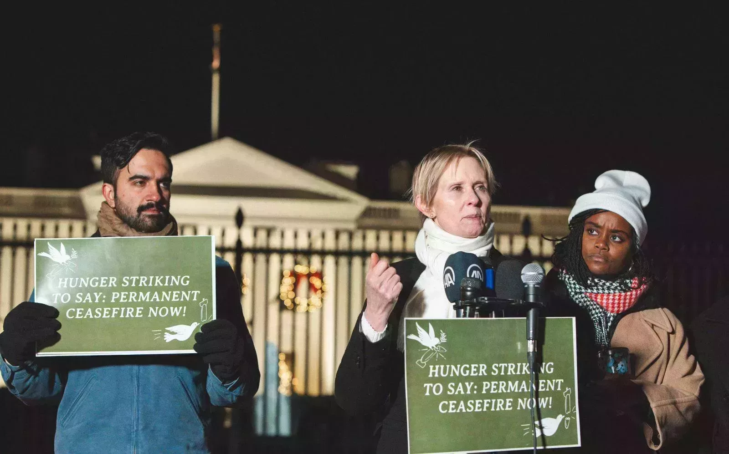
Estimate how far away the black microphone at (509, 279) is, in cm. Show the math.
Edge pixels: (509, 258), (509, 299)
Real size parallel to the image plane ≈ 14.1 cm
Size in the image = 299 - 258 = 41 px
Focal length ≈ 820 px
Depth = focal length × real size / size in the image = 820 × 14.1 / 41 = 282.0 cm
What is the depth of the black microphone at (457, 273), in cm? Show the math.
Edge pixels: (458, 251), (458, 301)
Real size parallel to the image plane ≈ 17.0 cm
Size in the image = 301 - 251 = 50 px
Depth = focal length × real size / size in the image = 820 × 17.0 / 50 = 278.8 cm
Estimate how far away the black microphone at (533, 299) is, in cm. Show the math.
Edge pixels: (532, 263), (532, 372)
Real size parallel to the image plane ≈ 35.7 cm
Size in the image = 372 - 263 = 109 px
Depth = focal length × real size / size in the image = 820 × 35.7 / 109 = 268.6 cm
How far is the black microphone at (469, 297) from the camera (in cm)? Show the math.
Edge pixels: (473, 277), (465, 317)
Real size parallel to the image plane ≈ 13.4 cm
Size in the image = √((473 - 465)² + (317 - 277)²) = 41 px
Depth = focal length × real size / size in the image = 820 × 13.4 / 41 = 268.0 cm
